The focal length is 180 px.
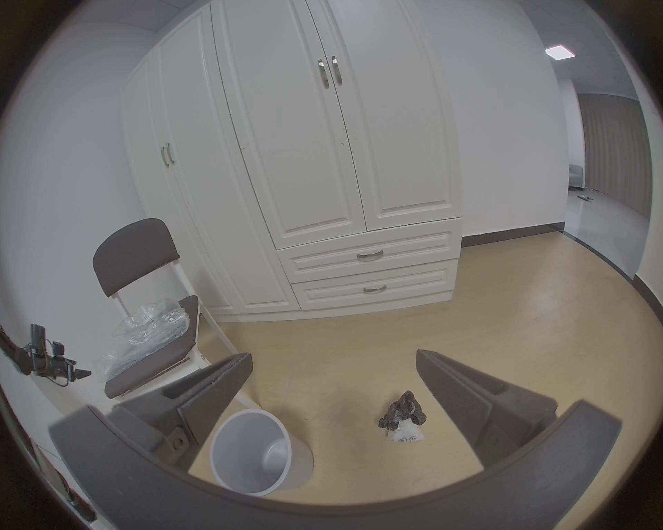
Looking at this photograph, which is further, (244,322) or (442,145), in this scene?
(244,322)

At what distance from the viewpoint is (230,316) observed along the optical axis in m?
1.067

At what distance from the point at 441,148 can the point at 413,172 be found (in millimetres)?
140

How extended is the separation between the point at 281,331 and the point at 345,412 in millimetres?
565

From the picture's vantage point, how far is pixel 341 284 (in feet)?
2.729

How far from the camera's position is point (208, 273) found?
0.896 metres

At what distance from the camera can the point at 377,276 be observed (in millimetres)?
786

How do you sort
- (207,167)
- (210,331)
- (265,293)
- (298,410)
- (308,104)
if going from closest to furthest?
(308,104), (298,410), (207,167), (265,293), (210,331)

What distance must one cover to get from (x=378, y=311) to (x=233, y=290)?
808 mm

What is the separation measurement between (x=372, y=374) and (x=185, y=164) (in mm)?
1198

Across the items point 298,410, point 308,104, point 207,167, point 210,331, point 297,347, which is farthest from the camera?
point 210,331

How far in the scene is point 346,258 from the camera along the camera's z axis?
2.474 feet

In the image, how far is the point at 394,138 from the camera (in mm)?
510

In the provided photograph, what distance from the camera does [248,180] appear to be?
62.9cm

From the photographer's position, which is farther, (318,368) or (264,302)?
(264,302)

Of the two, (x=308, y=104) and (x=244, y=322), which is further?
(x=244, y=322)

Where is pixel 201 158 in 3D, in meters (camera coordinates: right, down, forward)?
(-0.556, -0.459, 0.585)

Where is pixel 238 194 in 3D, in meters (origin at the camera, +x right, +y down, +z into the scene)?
(-0.386, -0.298, 0.658)

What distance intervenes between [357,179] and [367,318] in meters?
0.652

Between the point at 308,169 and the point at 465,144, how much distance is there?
1088 mm

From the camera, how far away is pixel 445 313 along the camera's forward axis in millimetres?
766

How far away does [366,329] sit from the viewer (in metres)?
0.828

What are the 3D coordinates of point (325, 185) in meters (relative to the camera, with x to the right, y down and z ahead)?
(-0.022, -0.294, 0.620)
